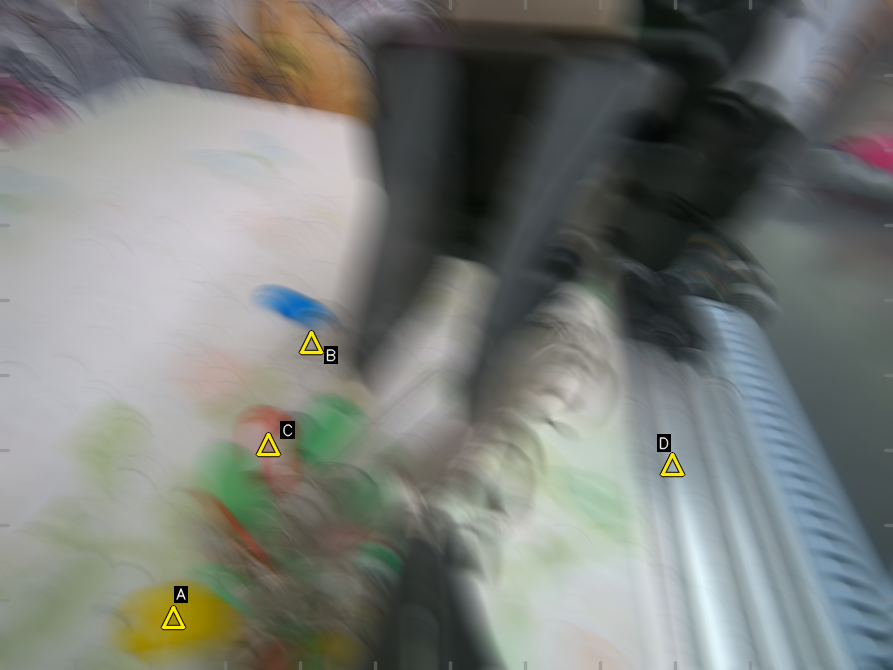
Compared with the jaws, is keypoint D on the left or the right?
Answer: right
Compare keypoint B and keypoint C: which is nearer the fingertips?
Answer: keypoint C
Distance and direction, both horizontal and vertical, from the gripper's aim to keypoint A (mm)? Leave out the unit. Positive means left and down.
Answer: 109, 96
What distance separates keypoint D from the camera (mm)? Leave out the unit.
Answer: 244
